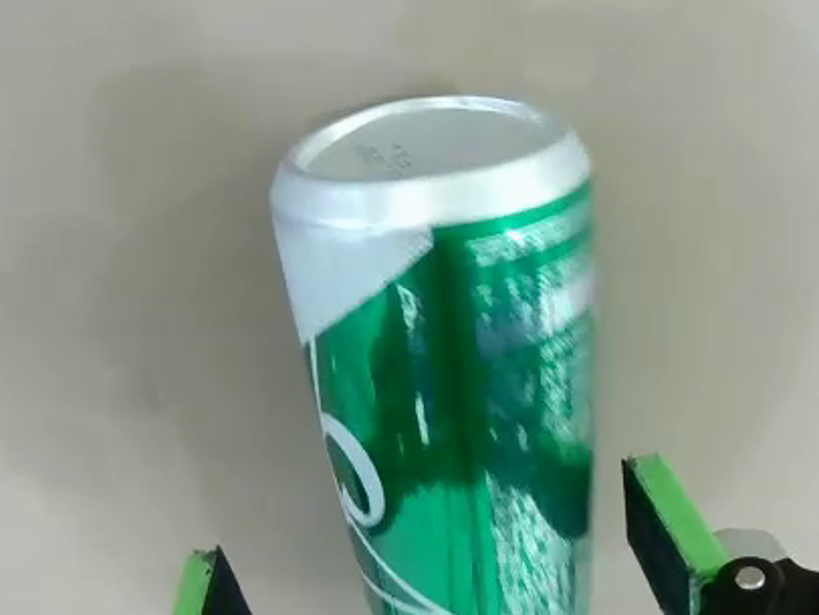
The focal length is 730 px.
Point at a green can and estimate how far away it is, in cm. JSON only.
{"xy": [448, 424], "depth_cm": 11.5}
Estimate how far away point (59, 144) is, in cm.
13.9
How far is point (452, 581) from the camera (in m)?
0.13
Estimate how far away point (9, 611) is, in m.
0.21
